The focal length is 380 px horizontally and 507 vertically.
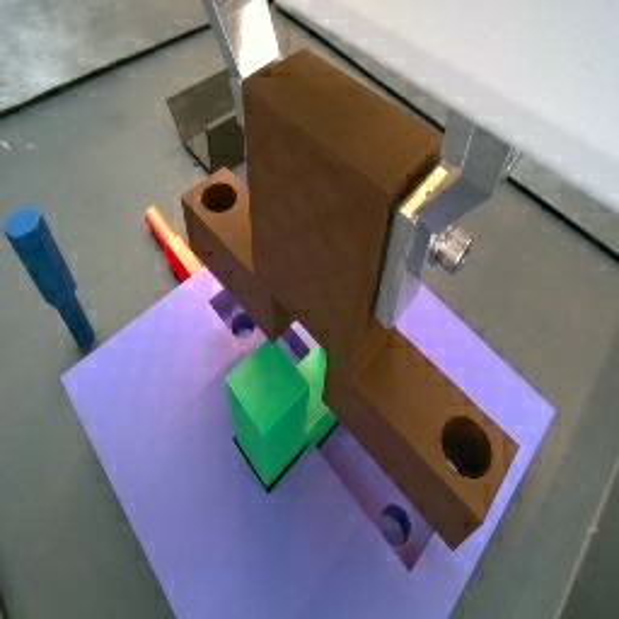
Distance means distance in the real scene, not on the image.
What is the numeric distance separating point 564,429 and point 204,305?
0.289 m

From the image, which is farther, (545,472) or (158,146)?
(158,146)

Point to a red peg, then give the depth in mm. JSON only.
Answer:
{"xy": [170, 238], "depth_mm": 348}

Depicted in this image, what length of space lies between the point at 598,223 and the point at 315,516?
1.286ft

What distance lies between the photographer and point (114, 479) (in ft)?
0.692

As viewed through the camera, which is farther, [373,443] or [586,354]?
[586,354]

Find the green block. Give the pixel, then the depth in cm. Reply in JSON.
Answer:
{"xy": [281, 402], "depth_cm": 17.9}

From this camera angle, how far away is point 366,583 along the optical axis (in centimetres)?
19.4

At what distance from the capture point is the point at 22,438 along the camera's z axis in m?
0.274

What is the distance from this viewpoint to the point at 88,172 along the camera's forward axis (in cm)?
41.2

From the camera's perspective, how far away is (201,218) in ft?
0.665

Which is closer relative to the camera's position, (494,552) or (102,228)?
(494,552)

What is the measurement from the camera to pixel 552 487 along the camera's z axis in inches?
10.87

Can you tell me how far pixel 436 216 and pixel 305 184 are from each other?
0.146 feet

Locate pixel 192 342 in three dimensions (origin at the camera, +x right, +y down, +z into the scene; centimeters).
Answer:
(-7.4, 1.5, 25.6)

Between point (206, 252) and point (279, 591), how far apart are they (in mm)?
140

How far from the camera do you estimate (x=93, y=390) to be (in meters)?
0.235

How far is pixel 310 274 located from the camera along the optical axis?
147mm

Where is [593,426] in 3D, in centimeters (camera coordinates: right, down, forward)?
(23.3, 6.9, 30.0)
